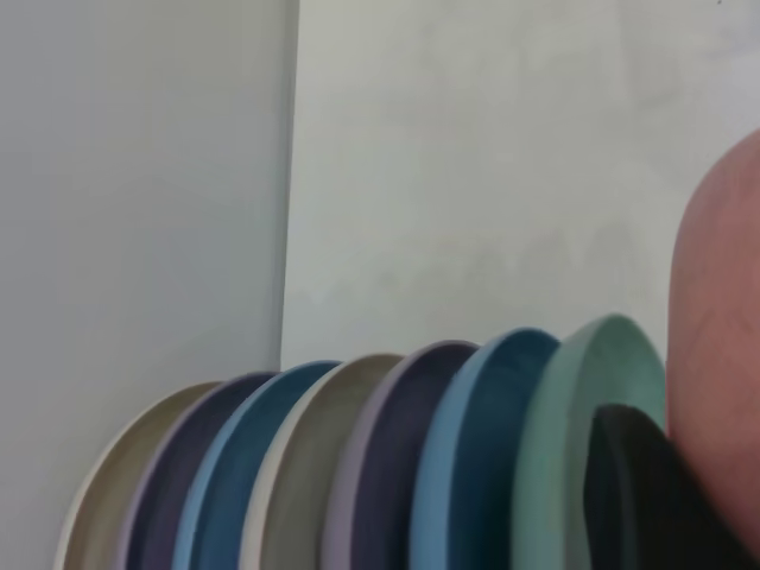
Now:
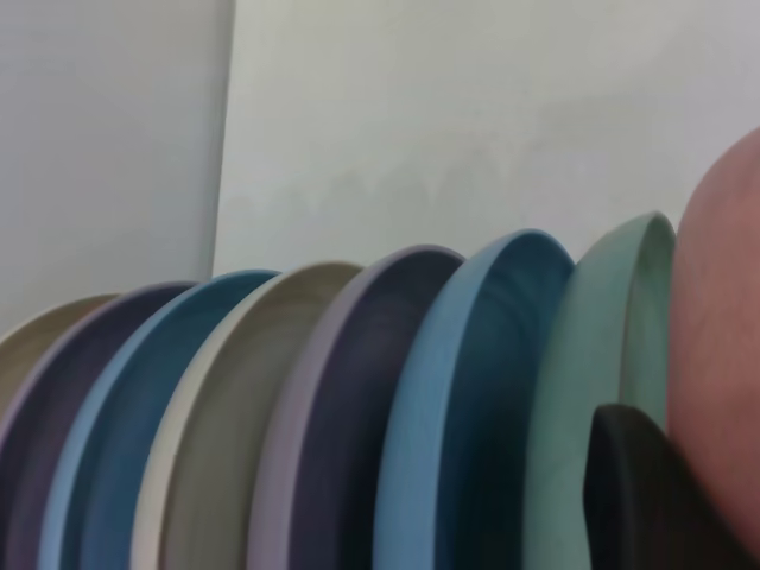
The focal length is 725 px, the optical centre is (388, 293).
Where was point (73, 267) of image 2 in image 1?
[164, 356]
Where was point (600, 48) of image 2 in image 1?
[590, 160]
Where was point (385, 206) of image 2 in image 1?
[419, 294]
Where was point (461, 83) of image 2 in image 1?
[478, 191]
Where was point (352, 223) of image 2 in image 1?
[392, 310]
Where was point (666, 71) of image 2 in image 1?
[646, 178]
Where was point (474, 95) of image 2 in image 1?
[489, 201]
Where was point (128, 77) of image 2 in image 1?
[205, 196]
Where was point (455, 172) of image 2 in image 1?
[476, 265]
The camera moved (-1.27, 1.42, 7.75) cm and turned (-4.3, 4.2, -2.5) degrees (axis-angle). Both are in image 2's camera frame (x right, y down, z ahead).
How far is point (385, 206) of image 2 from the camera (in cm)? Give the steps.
Match in image 1: (419, 294)
Lens distortion: small
Without the rotation = (419, 294) rotated by (4.3, -4.2, 2.5) degrees = (367, 240)
Shift in y = 240 - 206 = 34 px
Pixels from centre = 240 - 293 = -53 px
Depth = (focal length * move down - pixels from centre * move ahead) / shift = (725 * 1.42 - (-53) * 7.75) / 34 = (1029.5 - (-410.75)) / 34 = 1440.25 / 34 = 42.4 cm
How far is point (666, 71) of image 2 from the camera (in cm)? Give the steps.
Match in image 1: (646, 178)
Lens distortion: small
Without the rotation = (646, 178) rotated by (4.3, -4.2, 2.5) degrees = (597, 135)
Shift in x = 597 - 666 = -69 px
Pixels from centre = 597 - 388 = 209 px
Depth = (focal length * move right - pixels from centre * move ahead) / shift = (725 * (-1.27) - 209 * 7.75) / (-69) = (-920.75 - 1619.75) / (-69) = -2540.5 / (-69) = 36.8 cm
